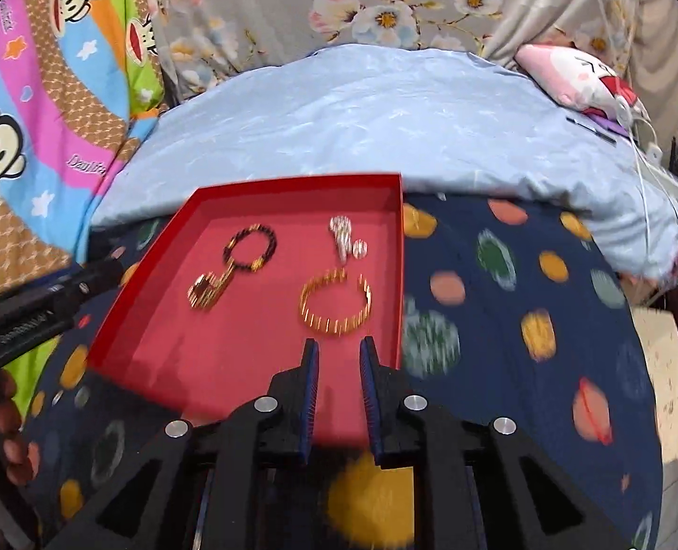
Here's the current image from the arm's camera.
[request] How far off is the surface at (430, 365) from the navy planet-print cloth at (501, 336)? If something is missing from the image, reply 'n/a'.
[reply] 6.3cm
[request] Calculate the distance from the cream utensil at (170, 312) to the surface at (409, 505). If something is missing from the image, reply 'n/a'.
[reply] n/a
[request] i need the depth for the red tray at (157, 345)
If something is missing from the image, reply 'n/a'.
[reply] 22.9cm
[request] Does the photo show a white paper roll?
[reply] no
